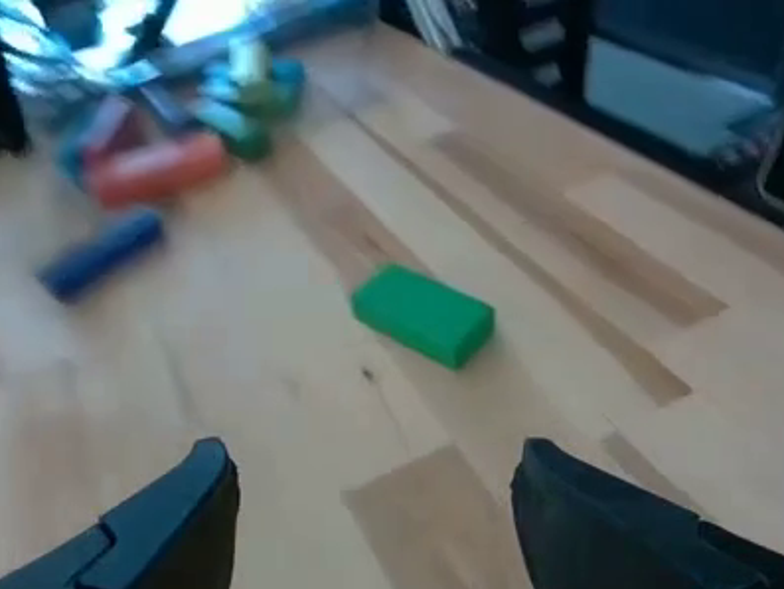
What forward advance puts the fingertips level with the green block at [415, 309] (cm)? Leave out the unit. 17.5
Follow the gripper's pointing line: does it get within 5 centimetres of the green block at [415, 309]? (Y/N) Y
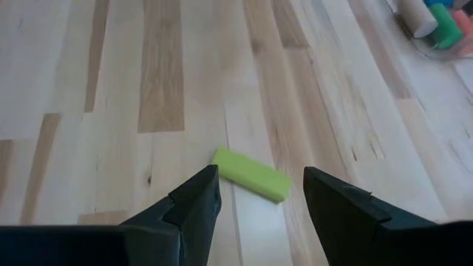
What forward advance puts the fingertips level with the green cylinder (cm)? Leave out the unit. 27.5
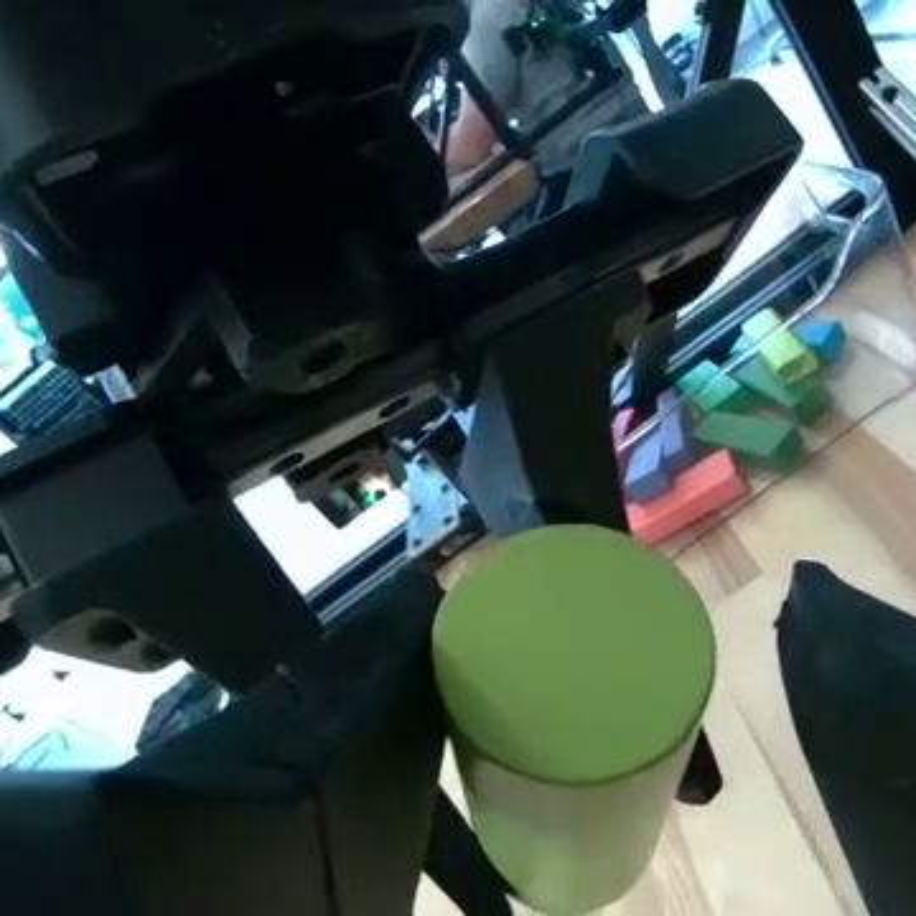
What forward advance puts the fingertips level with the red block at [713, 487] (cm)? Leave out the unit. 34.0
